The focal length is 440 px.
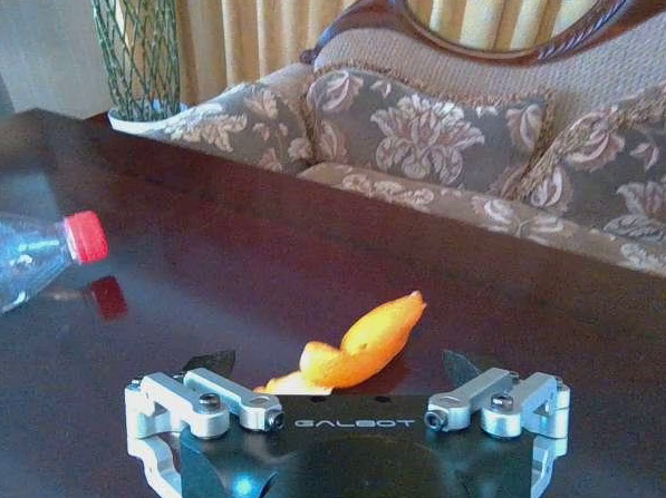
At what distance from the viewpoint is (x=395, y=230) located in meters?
0.352

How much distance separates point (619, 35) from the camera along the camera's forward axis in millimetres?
1187

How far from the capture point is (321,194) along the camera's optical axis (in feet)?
1.287

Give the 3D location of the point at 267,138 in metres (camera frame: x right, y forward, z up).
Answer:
(-0.184, 1.224, 0.310)

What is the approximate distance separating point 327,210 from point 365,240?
0.051 metres

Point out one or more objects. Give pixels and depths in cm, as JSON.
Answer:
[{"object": "small orange curled scrap", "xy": [358, 341], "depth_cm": 22.7}]

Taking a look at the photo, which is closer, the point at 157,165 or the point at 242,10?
the point at 157,165

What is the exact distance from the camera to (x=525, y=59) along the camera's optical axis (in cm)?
130.9

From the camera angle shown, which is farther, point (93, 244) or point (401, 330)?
point (93, 244)

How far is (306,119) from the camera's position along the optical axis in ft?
4.476

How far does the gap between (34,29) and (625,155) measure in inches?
99.89

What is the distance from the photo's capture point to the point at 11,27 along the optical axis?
2.007 metres

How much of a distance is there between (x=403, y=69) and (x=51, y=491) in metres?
1.388

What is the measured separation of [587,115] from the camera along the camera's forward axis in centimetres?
110.4

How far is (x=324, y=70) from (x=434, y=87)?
0.336 meters

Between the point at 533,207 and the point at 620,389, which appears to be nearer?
the point at 620,389

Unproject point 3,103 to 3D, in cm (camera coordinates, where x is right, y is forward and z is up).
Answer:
(-163.0, 210.8, 72.5)

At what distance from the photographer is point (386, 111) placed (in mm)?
1270
